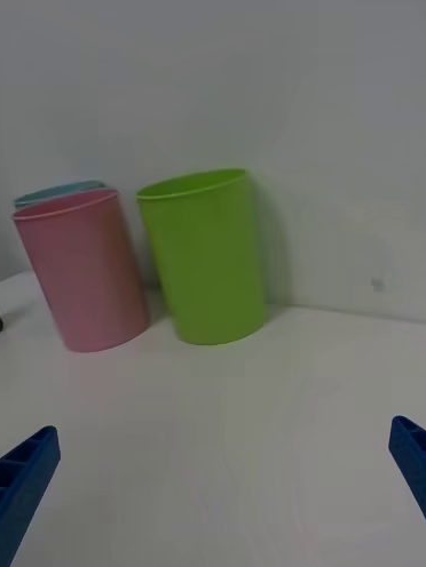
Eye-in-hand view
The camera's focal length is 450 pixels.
more distant: point x=16, y=111 or point x=413, y=152: point x=16, y=111
more distant of point x=363, y=565 / point x=155, y=52: point x=155, y=52
point x=206, y=370 distance from viewpoint (inches): 22.6
depth to point x=360, y=391 (inches): 18.4
